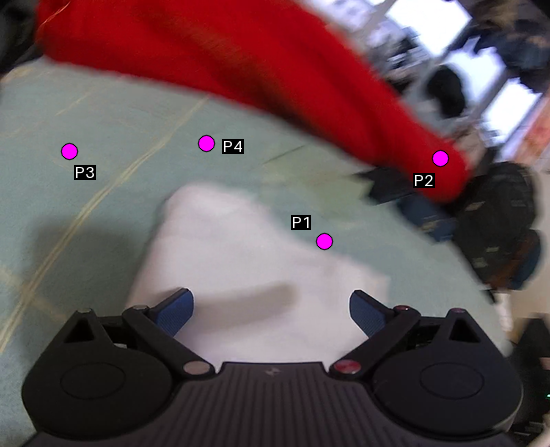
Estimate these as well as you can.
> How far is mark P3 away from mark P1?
31.6 centimeters.
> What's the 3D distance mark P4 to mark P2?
70.9 centimeters.
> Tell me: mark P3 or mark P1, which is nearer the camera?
Mark P3.
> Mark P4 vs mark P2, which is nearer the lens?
Mark P4.
